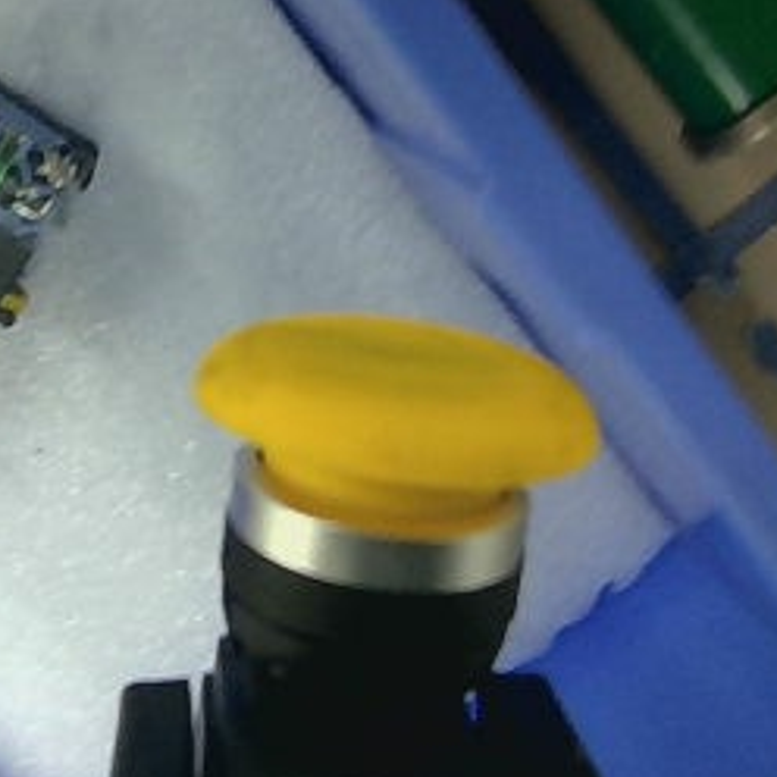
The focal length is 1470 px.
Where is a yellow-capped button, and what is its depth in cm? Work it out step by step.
Location: (390, 424)
Edges: (208, 413), (599, 441)
Size in pixels = √((599 − 208)² + (441 − 413)²) = 392 px
Real size ≈ 3.6 cm
Distance from the camera = focal length × real size / size in pixels = 1470 × 3.6 / 392 = 13.5 cm
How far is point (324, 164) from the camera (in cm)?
30.9
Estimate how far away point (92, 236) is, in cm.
31.2
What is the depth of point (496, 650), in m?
0.137
